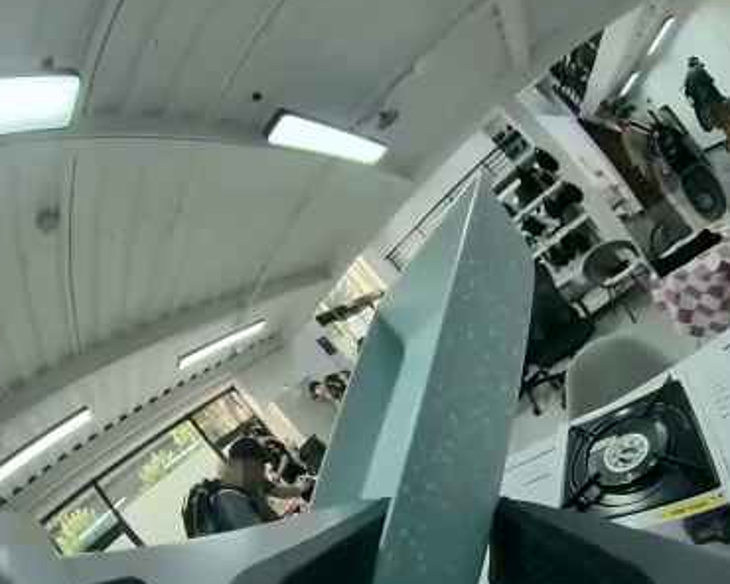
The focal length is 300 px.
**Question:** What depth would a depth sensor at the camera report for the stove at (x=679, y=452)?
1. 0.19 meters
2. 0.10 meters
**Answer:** 1. 0.19 meters

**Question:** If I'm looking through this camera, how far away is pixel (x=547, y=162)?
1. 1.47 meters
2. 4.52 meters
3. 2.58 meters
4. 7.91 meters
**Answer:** 3. 2.58 meters

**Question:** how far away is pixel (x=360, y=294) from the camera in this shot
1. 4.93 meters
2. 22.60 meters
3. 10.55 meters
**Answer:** 1. 4.93 meters

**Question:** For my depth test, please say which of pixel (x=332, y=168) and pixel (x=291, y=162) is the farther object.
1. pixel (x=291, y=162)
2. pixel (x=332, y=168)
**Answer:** 2. pixel (x=332, y=168)

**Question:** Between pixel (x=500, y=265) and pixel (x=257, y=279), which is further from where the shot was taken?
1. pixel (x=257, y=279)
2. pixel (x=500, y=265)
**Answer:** 1. pixel (x=257, y=279)

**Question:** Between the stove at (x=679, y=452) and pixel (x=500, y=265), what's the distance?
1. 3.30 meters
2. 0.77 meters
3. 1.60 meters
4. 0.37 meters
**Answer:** 4. 0.37 meters

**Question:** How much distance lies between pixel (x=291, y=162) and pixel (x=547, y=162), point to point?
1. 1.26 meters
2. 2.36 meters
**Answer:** 2. 2.36 meters

